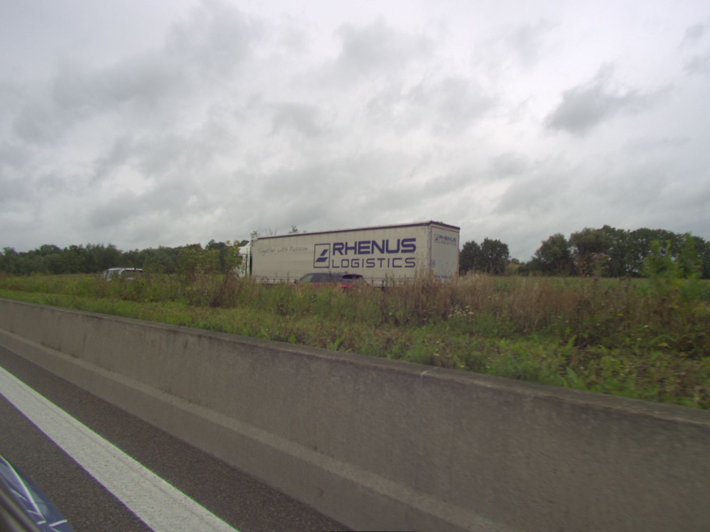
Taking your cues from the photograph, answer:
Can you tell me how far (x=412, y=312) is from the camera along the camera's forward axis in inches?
202

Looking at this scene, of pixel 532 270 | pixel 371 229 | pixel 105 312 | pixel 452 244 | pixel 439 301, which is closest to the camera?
pixel 532 270

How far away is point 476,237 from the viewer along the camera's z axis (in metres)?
19.4

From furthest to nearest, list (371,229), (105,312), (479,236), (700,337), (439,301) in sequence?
(371,229)
(479,236)
(105,312)
(439,301)
(700,337)

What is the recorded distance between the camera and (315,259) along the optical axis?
959 inches

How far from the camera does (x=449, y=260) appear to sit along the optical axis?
18480 millimetres

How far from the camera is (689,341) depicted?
3.09 metres

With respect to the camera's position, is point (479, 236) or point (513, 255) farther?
point (479, 236)

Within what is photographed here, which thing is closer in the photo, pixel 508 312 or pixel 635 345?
pixel 635 345

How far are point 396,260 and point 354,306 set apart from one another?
1445 centimetres

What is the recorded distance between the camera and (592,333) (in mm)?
3711

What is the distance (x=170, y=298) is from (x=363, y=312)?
5227 millimetres

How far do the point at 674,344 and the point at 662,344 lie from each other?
0.10 m

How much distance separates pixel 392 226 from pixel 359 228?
2063 millimetres

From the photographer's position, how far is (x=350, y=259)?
2251 centimetres

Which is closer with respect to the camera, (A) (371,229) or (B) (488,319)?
(B) (488,319)

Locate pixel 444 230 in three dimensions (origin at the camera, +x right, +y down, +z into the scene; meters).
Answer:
(3.83, -1.49, 18.67)

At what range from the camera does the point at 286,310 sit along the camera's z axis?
19.4ft

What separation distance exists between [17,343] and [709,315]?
34.0ft

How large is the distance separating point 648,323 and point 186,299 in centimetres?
713

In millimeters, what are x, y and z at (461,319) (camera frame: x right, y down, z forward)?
(1121, 549, 4625)

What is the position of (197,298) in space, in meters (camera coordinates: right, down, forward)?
(-2.71, 0.55, 7.76)

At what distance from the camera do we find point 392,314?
4.89 metres
